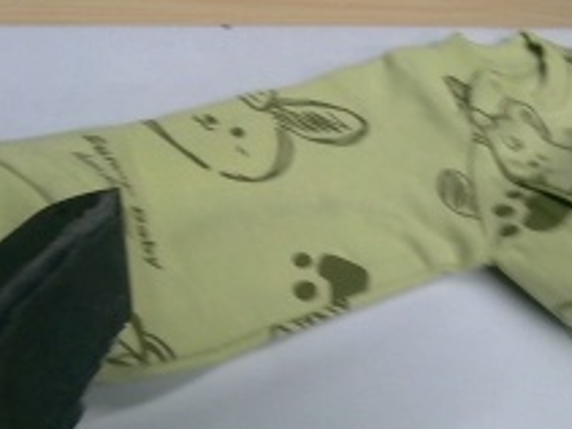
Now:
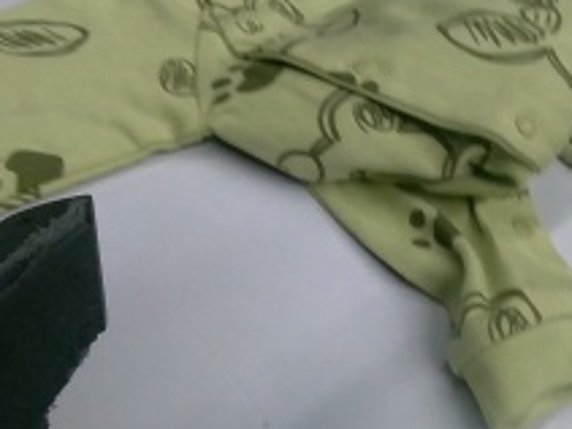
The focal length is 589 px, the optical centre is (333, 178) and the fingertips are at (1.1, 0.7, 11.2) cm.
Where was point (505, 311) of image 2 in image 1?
out of view
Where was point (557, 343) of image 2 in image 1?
out of view
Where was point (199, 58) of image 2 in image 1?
[475, 174]
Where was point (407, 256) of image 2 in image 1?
out of view
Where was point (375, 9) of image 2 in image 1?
out of view
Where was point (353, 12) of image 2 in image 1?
out of view
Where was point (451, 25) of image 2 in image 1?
out of view
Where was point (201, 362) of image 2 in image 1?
out of view
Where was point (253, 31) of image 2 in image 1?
[517, 148]
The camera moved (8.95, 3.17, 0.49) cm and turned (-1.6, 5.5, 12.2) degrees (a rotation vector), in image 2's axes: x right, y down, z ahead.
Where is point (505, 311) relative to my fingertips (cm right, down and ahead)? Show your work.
Match in image 1: out of view, so can't triangulate
Estimated depth ≈ 18.2 cm
Right of the camera = (x - centre x) · depth / focal length = (505 - 333) · 18.2 / 589 = 5.3 cm
Down from the camera = (y - centre y) · depth / focal length = (311 - 178) · 18.2 / 589 = 4.1 cm
From the fingertips = (right, down, depth) - fingertips = (5.3, 4.1, 18.2) - (1.1, 0.7, 11.2) = (4.2, 3.4, 7.0) cm
Would closing now pinch that exact spot? no
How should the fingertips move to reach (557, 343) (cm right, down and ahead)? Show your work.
Match in image 1: out of view, so can't triangulate
Estimated depth ≈ 19.1 cm
Right of the camera = (x - centre x) · depth / focal length = (557 - 333) · 19.1 / 589 = 7.3 cm
Down from the camera = (y - centre y) · depth / focal length = (343 - 178) · 19.1 / 589 = 5.4 cm
From the fingertips = (right, down, depth) - fingertips = (7.3, 5.4, 19.1) - (1.1, 0.7, 11.2) = (6.2, 4.7, 7.9) cm
Would closing now pinch that exact spot? no
